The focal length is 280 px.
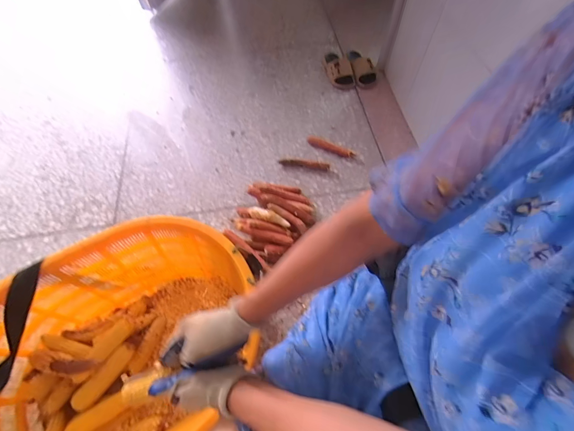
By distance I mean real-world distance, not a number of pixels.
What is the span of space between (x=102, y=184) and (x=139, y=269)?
556 mm

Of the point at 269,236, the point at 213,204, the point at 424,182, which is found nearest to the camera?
the point at 424,182

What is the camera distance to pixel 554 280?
14.1 cm

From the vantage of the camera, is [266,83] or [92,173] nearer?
[92,173]

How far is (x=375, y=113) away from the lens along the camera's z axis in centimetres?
133.5

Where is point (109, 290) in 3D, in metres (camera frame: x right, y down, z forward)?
(-0.496, 0.208, 0.787)

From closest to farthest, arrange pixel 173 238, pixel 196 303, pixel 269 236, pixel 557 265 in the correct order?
pixel 557 265, pixel 173 238, pixel 196 303, pixel 269 236

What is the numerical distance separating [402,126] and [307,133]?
0.429 m

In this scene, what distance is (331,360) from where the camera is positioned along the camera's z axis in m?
0.391

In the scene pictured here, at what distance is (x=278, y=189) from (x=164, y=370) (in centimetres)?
71.1

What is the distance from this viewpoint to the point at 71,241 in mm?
1031

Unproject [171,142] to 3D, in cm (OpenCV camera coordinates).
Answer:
(-50.6, -31.9, 124.2)

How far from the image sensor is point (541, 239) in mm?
154

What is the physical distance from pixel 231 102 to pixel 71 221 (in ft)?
2.778

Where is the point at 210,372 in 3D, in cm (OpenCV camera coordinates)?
(-10.4, 21.4, 38.3)

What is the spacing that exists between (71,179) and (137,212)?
0.355 m

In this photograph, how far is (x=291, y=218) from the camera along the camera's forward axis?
0.948 meters

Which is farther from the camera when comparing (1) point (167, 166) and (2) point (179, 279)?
(1) point (167, 166)

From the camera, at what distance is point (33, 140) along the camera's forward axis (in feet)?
4.192

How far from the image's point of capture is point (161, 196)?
1108mm

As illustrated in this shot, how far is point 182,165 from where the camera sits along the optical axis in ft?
3.883

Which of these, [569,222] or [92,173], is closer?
[569,222]

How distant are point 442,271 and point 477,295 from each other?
2.8cm
